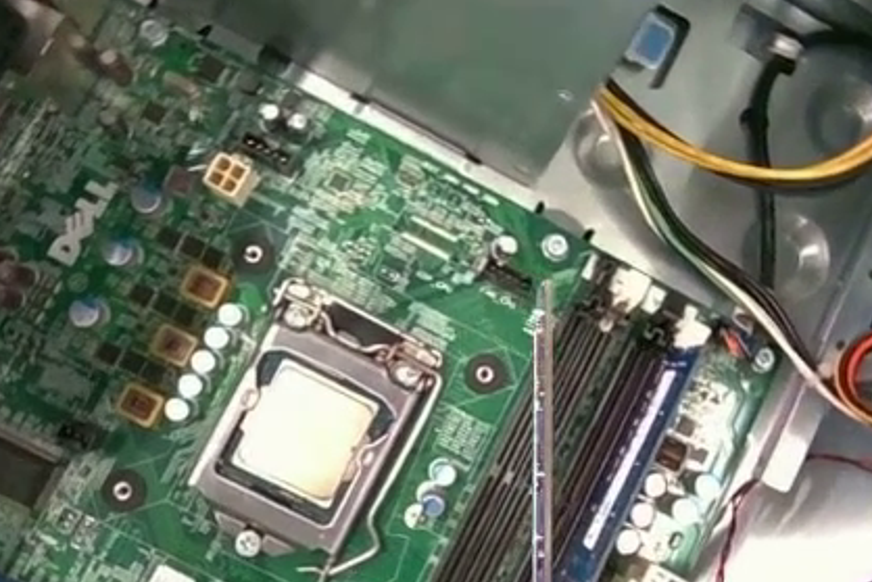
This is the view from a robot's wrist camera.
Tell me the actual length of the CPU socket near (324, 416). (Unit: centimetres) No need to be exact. 7 centimetres
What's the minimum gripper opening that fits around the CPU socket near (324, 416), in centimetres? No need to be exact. 5 centimetres
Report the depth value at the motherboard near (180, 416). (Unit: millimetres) 226 millimetres
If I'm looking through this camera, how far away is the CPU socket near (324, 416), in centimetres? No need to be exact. 23 centimetres
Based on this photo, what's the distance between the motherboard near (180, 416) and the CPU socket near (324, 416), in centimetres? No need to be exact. 4 centimetres
